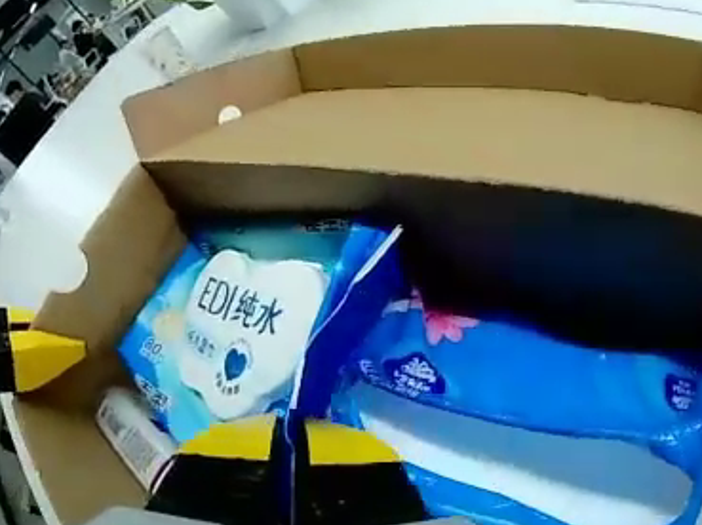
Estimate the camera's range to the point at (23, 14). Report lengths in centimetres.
Looking through the camera, the point at (23, 14) is about 351.7 centimetres away.

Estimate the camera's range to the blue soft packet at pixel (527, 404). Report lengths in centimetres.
Looking through the camera, the blue soft packet at pixel (527, 404) is about 10.8 centimetres away.

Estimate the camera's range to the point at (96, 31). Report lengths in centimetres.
Looking through the camera, the point at (96, 31) is about 405.5 centimetres away.

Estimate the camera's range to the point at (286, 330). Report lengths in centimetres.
Looking through the camera, the point at (286, 330) is about 15.2 centimetres away.

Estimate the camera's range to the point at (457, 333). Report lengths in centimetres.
Looking through the camera, the point at (457, 333) is about 13.1 centimetres away.

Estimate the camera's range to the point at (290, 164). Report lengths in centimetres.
Looking through the camera, the point at (290, 164) is about 13.5 centimetres away.

